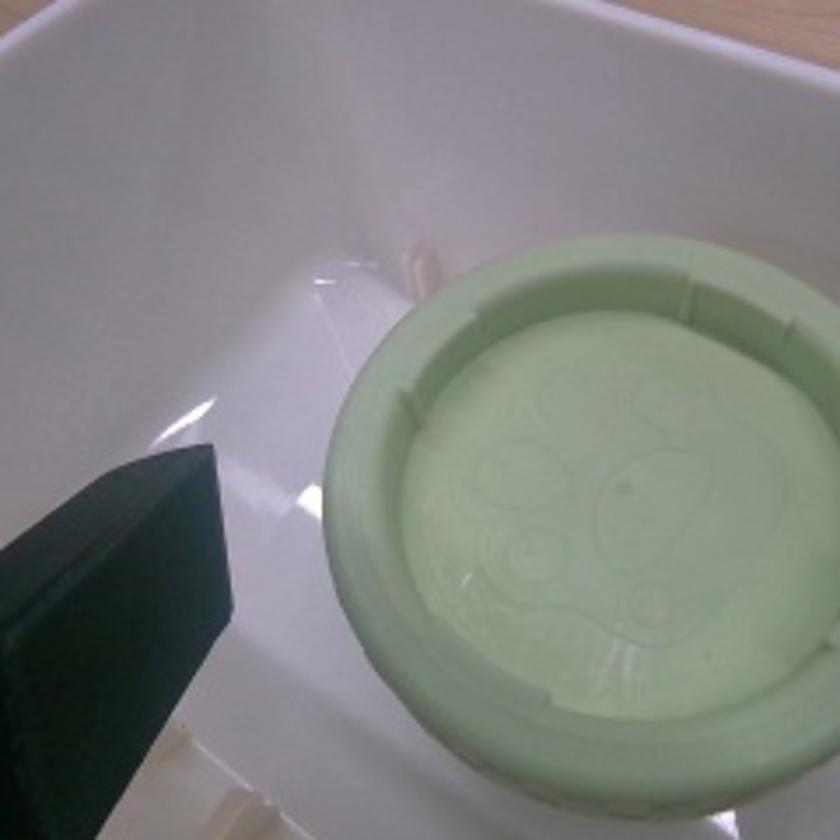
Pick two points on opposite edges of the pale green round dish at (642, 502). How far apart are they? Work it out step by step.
True span: about 7.9 cm
Edges: (507, 256), (772, 785)
Span in pixels = sqrt((772 - 507)^2 + (785 - 256)^2) = 592 px
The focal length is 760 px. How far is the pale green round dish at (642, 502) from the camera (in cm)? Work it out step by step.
Depth = focal length * true span / span in pixels = 760 * 7.9 / 592 = 10.1 cm
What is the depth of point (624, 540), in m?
0.101
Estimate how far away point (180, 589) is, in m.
0.081
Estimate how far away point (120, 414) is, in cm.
18.2
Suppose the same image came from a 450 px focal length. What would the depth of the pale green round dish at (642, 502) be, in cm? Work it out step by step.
Depth = focal length * true span / span in pixels = 450 * 7.9 / 592 = 6.0 cm
